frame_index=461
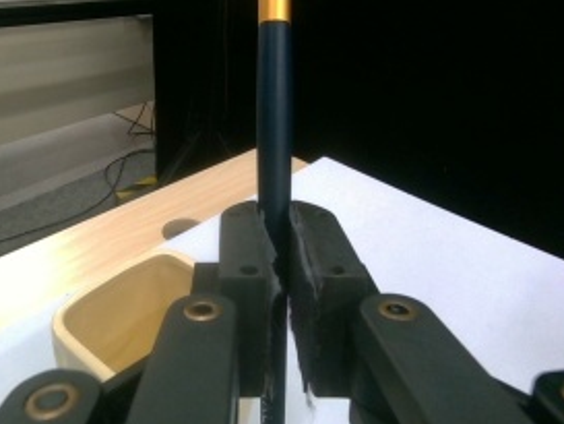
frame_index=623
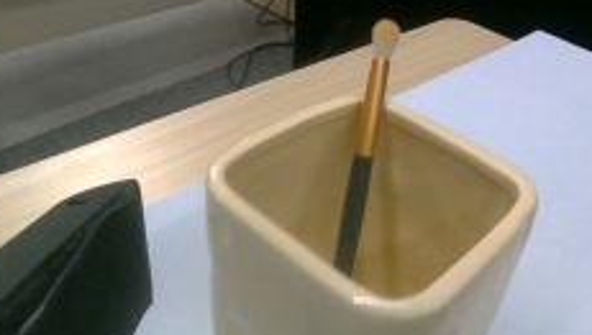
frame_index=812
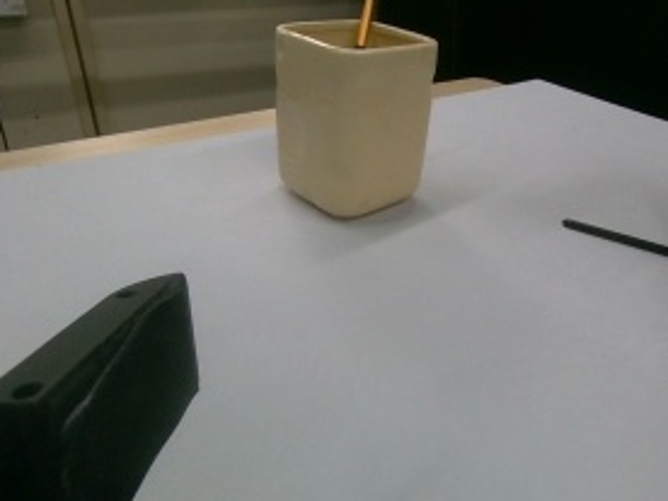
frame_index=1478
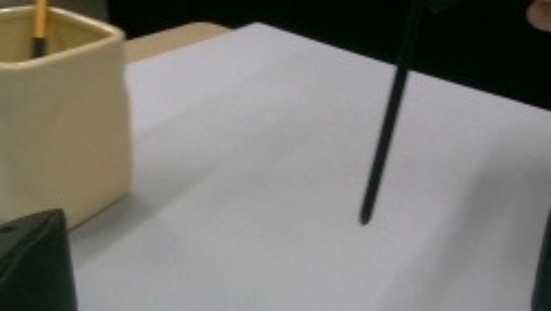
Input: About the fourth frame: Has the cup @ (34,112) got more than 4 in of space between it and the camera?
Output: yes
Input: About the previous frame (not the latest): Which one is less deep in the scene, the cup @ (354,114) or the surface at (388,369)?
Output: the surface at (388,369)
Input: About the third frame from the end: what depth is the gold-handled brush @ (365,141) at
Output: 7.7 in
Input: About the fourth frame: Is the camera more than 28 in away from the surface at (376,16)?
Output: yes
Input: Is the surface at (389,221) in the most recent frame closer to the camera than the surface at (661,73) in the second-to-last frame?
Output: yes
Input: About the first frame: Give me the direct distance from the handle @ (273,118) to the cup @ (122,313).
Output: 7.3 in
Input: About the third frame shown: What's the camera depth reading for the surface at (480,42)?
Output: 55.1 in
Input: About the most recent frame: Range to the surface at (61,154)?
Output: 9.8 in
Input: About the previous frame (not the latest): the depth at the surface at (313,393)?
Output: 8.8 in
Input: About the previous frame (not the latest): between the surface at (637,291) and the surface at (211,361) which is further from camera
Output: the surface at (637,291)
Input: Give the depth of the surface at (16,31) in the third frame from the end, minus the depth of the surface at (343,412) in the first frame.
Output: 38.9 in
